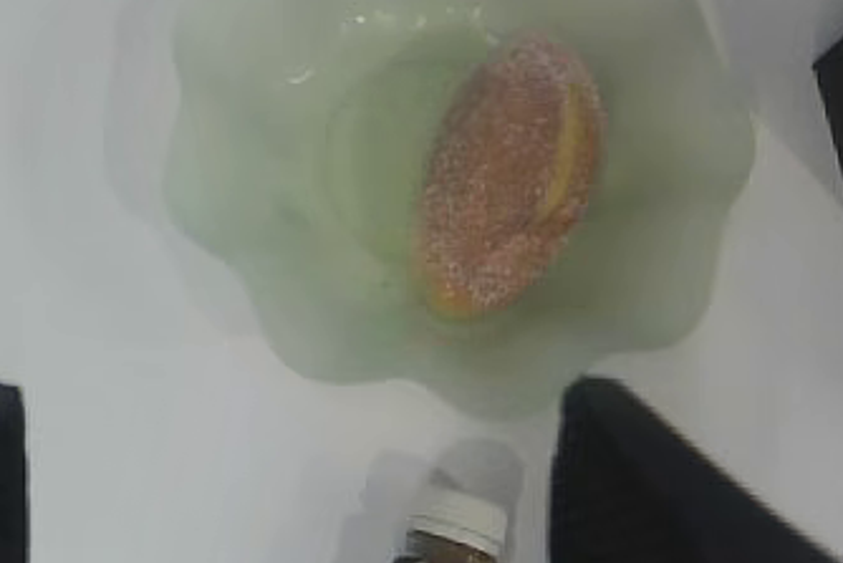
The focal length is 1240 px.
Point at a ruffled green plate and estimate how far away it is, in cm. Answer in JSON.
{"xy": [334, 26], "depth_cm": 51.9}
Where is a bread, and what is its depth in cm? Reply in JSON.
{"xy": [513, 165], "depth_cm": 44.8}
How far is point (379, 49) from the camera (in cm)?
52.5
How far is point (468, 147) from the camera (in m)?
0.451
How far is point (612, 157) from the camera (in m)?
0.502
